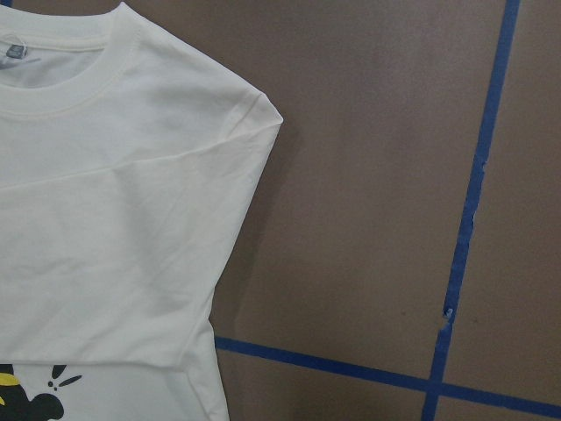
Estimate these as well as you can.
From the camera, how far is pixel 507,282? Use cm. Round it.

31 centimetres

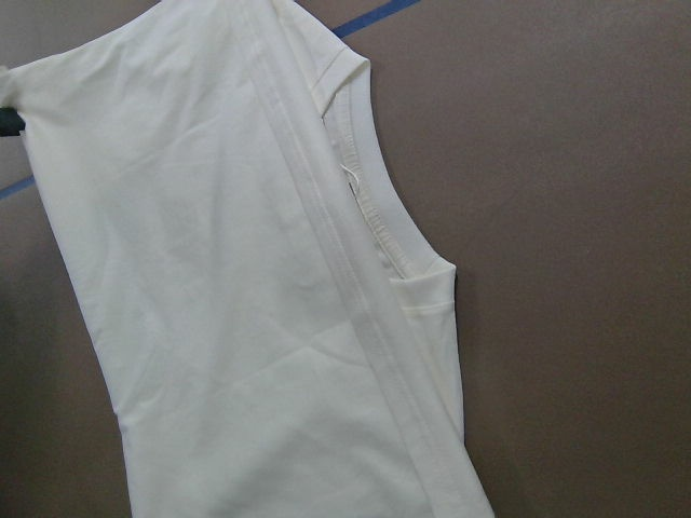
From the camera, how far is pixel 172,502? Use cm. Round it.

39 centimetres

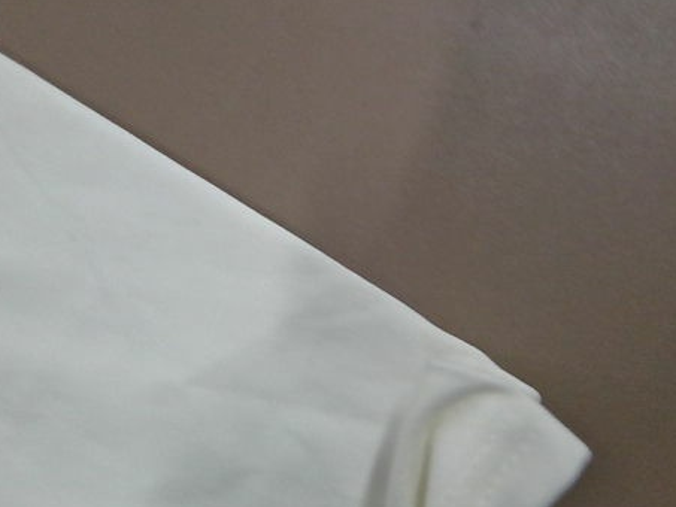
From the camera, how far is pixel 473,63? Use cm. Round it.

21 centimetres

